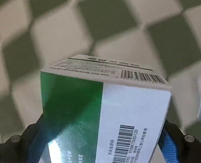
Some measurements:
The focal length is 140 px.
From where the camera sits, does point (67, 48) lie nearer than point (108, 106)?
No
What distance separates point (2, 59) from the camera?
I'd estimate 28.7cm.
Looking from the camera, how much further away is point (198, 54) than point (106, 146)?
About 16.1cm further away.
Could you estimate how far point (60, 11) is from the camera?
That's 27.2cm.
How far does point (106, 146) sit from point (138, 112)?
Roughly 2.9cm.
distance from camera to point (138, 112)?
Maybe 7.2cm.
